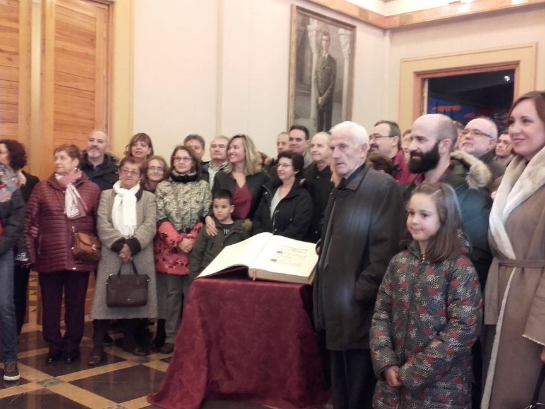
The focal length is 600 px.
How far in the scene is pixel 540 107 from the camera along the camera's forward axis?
2.30m

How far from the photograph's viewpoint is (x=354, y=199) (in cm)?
294

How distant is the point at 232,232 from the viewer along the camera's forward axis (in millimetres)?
4480

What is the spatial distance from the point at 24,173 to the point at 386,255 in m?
3.48

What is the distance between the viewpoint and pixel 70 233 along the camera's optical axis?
448 centimetres

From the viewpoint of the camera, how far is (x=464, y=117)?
9889 millimetres

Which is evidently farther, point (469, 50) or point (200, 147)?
point (469, 50)

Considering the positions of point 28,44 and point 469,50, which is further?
point 469,50

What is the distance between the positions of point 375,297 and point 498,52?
6567 millimetres

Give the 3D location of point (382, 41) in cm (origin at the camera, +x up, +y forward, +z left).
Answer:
(257, 934, -174)

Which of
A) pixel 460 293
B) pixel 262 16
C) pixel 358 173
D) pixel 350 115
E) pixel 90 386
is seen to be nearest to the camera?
pixel 460 293

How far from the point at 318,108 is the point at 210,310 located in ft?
17.1

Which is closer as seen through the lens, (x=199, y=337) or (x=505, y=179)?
(x=505, y=179)

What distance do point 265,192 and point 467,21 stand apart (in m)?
5.44

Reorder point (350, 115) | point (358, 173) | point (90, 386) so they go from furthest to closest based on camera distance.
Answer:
point (350, 115) > point (90, 386) > point (358, 173)

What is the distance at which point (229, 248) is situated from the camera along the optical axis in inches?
146

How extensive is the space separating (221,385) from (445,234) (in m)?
1.82

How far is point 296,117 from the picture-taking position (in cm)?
791

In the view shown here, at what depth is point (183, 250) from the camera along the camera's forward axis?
4.67 meters

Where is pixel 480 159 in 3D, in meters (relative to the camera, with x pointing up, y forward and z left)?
(0.27, 3.50, -1.24)

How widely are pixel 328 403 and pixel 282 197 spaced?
5.06 feet

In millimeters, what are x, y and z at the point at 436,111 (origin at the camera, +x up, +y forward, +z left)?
(1507, 9559, -2662)

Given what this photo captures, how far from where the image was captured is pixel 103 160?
5.21 m
